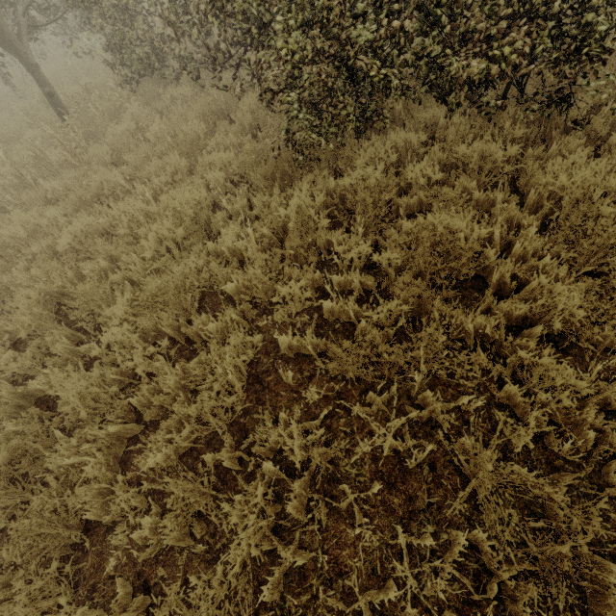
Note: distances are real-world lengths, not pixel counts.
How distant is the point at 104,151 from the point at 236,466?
249 inches

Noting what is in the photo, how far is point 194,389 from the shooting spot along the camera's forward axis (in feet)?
10.6

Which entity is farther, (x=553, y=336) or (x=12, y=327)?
(x=12, y=327)

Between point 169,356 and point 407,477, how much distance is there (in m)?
2.72

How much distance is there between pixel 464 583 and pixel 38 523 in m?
3.12

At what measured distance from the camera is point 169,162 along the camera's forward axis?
510 cm

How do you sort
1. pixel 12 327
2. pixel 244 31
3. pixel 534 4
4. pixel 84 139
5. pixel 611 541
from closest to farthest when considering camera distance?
pixel 611 541, pixel 534 4, pixel 12 327, pixel 244 31, pixel 84 139

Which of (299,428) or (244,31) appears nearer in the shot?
(299,428)

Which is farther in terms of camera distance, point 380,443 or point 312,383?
point 312,383

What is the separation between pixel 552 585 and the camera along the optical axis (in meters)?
1.81

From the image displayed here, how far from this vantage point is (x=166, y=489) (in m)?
2.54

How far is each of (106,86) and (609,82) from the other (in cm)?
1059

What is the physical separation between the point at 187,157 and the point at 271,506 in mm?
5476

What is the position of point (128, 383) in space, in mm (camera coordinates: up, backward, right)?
(-842, -3432, -2000)

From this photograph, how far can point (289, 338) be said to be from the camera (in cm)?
305

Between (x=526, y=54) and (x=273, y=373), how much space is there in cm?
368

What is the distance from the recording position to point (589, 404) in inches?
88.1

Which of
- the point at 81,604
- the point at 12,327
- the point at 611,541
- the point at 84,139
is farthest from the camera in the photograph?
the point at 84,139

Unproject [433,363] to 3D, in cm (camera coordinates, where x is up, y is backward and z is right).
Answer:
(-48, -269, 110)

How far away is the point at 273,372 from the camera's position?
315 centimetres

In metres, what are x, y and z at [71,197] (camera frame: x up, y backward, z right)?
(1.85, -5.18, -3.97)

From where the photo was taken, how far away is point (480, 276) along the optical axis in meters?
3.30

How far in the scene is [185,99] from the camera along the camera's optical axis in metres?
7.20
